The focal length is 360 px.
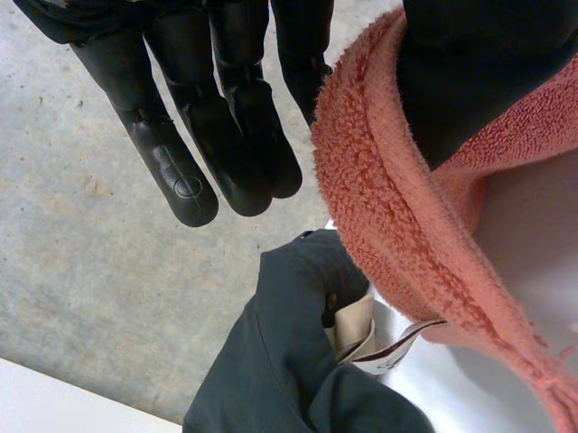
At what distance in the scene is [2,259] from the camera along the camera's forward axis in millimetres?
580

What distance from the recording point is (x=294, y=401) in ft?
0.780

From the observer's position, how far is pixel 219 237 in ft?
2.169

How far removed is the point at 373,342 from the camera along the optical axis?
0.314m

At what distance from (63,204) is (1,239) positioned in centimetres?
11.0

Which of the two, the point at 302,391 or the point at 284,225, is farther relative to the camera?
the point at 284,225

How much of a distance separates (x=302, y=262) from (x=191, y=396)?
480 millimetres

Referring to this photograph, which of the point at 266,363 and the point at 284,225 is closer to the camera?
the point at 266,363

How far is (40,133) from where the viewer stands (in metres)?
0.586

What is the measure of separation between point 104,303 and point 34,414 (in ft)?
0.593

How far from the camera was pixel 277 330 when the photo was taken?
0.273 m

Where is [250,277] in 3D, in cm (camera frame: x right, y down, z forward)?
(-7.5, 11.1, 67.7)

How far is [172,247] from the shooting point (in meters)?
0.642

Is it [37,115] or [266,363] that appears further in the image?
[37,115]

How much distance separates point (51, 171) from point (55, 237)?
0.112 meters

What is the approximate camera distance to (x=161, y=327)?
0.643 meters

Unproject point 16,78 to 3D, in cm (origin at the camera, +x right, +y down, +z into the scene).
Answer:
(-44.7, -23.0, 57.5)

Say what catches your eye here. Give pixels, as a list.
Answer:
- hem (389,217)
